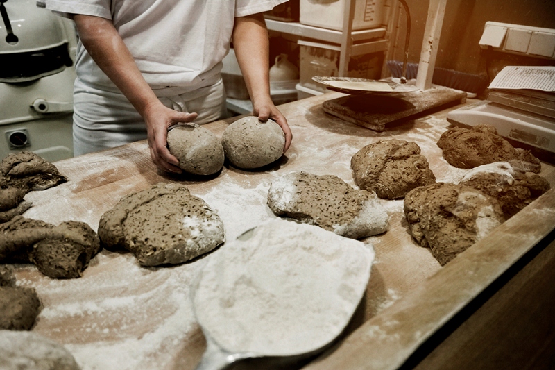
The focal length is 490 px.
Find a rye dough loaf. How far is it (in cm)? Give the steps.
Position in the image: (162, 225)
Opposite edges: (98, 224), (222, 227)
Span in pixels = sqrt((222 - 98)^2 + (227 - 224)^2) = 124 px
Actual span: about 21.1 cm
Depth = focal length * actual span / span in pixels = 490 * 21.1 / 124 = 83.4 cm
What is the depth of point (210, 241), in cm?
83.0
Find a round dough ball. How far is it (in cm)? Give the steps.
Position in the image: (252, 142)
Opposite edges: (222, 144), (284, 140)
Span in pixels = sqrt((284 - 222)^2 + (144 - 140)^2) = 62 px
Actual span: about 13.4 cm
Depth = focal length * actual span / span in pixels = 490 * 13.4 / 62 = 105.9 cm
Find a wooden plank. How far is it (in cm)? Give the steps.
Position in the image: (389, 105)
Opposite edges: (327, 112), (465, 96)
Span in pixels = sqrt((465 - 327)^2 + (112 - 96)^2) = 139 px
Actual span: about 37.5 cm
Depth = focal length * actual span / span in pixels = 490 * 37.5 / 139 = 132.2 cm
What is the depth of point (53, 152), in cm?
154.8
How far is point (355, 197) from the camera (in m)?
0.898
